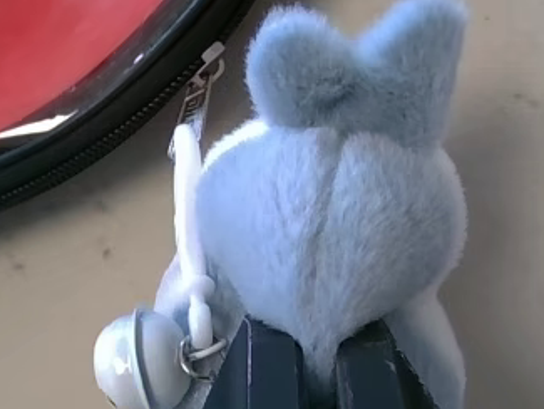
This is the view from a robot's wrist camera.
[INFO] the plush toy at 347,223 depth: 3.8 in
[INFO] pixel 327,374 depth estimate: 3.7 in
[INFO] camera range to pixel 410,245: 3.9 in
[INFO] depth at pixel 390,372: 3.5 in
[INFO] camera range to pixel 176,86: 6.5 in
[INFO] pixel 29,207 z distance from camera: 7.1 in
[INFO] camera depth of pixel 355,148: 4.0 in
